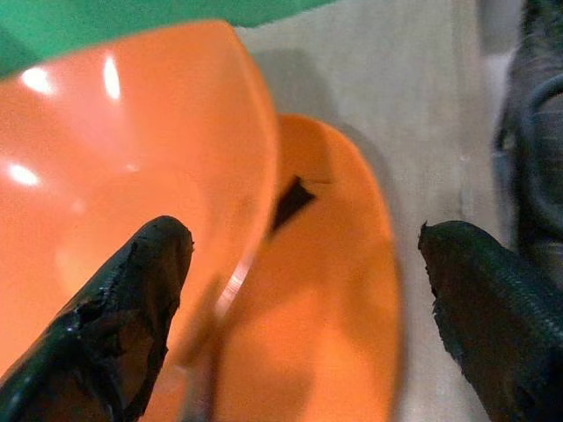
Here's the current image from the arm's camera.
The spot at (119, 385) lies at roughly 65 millimeters from the camera.
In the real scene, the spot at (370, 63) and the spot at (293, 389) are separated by 162 millimeters, point to point.
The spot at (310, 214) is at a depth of 150 millimeters.
